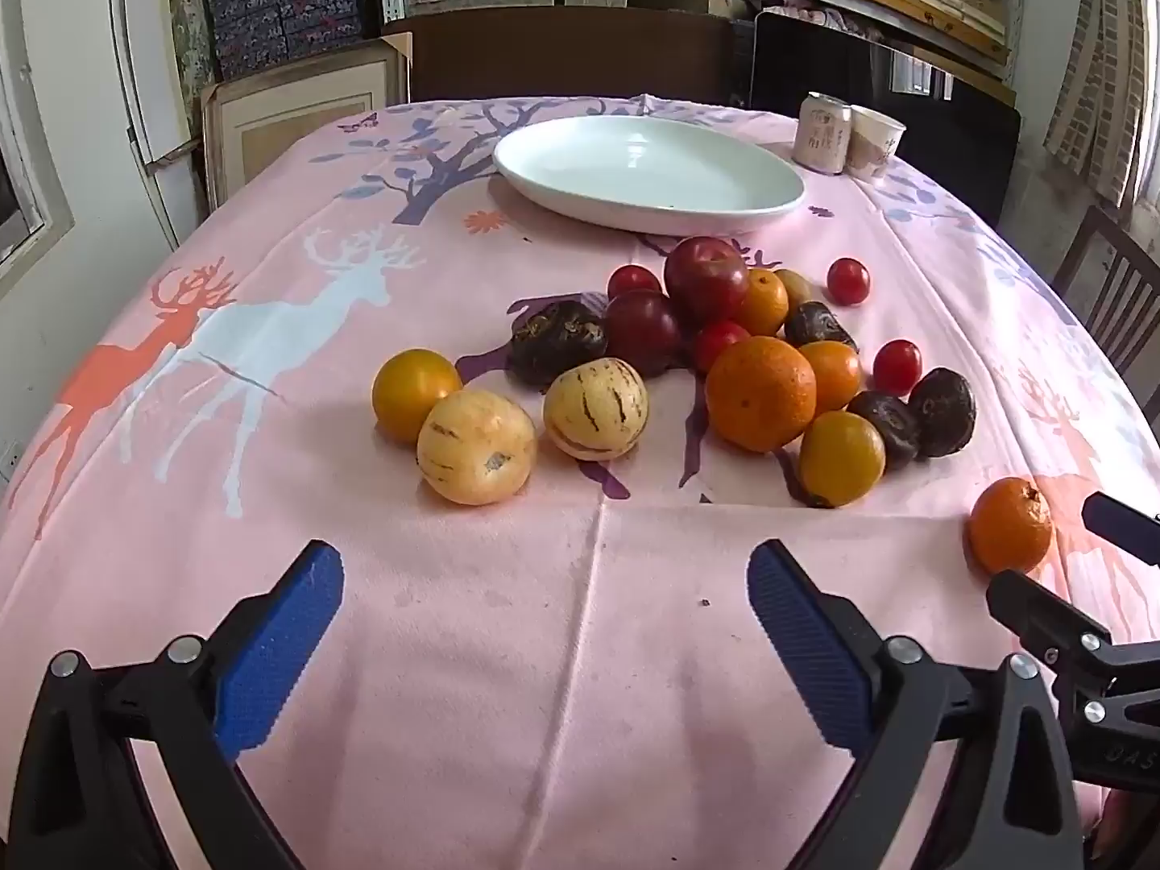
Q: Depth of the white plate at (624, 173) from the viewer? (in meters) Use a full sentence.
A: From the lens, the white plate at (624, 173) is about 0.392 m away.
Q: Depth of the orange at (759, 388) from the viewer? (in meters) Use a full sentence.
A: From the lens, the orange at (759, 388) is about 0.174 m away.
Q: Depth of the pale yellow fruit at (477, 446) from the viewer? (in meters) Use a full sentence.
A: From the lens, the pale yellow fruit at (477, 446) is about 0.161 m away.
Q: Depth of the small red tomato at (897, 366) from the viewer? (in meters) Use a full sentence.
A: From the lens, the small red tomato at (897, 366) is about 0.207 m away.
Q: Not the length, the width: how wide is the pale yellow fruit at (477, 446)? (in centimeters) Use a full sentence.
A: A grasp on the pale yellow fruit at (477, 446) requires a jaw opening of about 4.2 cm.
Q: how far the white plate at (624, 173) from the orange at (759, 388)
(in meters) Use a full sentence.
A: The segment joining the white plate at (624, 173) and the orange at (759, 388) has a length of 0.293 m.
